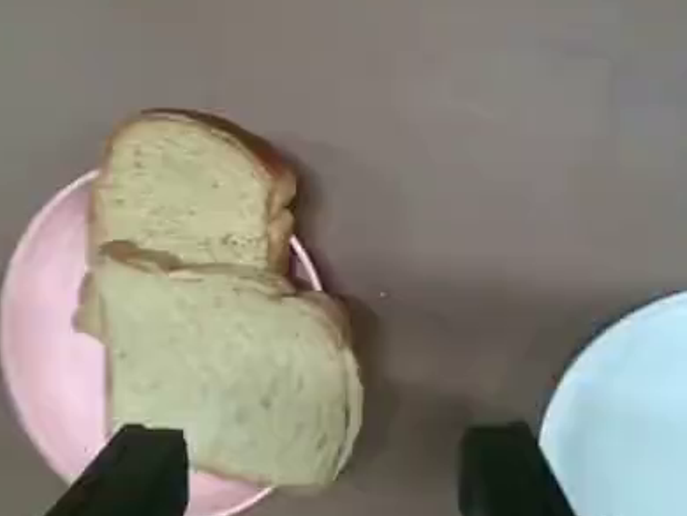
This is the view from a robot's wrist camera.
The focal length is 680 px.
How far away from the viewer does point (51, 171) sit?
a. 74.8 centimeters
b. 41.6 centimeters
b
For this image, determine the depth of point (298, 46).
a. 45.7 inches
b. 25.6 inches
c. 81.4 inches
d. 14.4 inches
d
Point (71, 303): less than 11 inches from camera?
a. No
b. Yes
a
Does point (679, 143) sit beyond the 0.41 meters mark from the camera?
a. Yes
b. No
b
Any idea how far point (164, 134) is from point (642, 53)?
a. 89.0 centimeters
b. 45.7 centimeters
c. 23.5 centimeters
c
